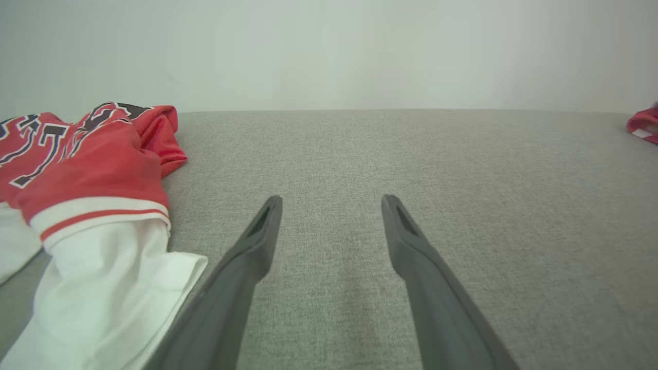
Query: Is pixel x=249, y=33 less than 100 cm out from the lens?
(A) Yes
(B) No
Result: (A) Yes
